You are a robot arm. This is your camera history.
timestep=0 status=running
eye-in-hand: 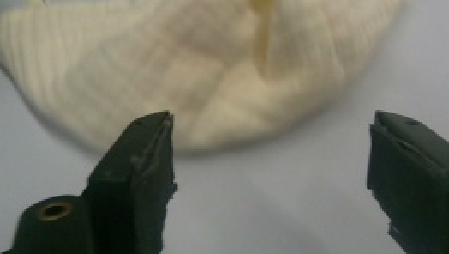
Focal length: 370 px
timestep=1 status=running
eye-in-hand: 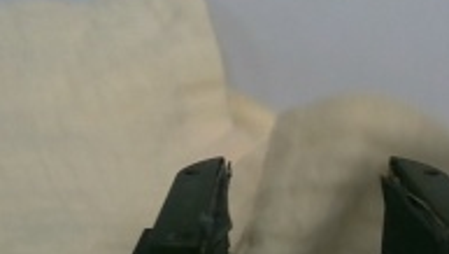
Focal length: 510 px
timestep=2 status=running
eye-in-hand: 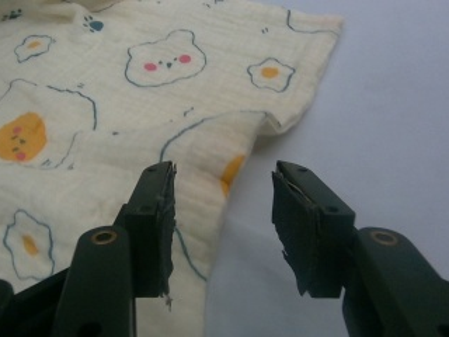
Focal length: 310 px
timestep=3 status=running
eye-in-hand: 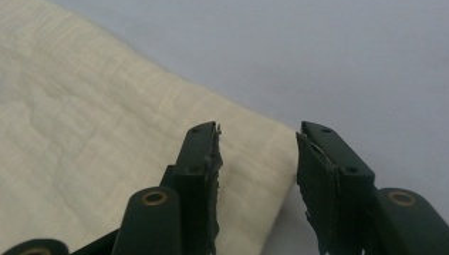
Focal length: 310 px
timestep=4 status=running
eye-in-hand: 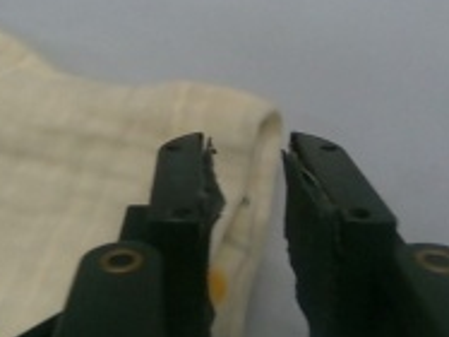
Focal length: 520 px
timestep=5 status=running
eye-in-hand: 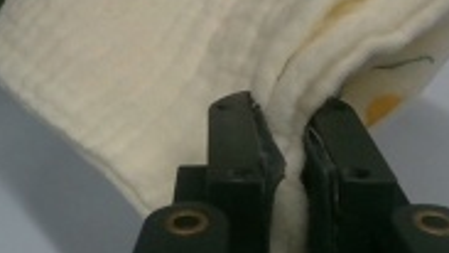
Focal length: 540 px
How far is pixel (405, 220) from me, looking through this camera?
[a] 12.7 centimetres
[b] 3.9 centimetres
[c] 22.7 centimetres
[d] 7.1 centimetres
[d]
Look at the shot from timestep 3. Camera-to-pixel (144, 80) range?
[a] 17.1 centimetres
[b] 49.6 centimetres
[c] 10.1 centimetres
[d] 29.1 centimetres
[a]
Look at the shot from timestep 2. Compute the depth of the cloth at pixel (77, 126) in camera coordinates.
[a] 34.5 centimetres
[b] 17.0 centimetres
[b]
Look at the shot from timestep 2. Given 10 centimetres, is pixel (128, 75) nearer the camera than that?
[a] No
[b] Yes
[a]
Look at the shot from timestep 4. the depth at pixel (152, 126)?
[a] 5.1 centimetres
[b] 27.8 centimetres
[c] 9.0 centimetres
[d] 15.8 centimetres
[d]
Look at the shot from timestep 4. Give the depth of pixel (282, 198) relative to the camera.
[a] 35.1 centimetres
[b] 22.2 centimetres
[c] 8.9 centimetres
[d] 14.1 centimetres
[d]
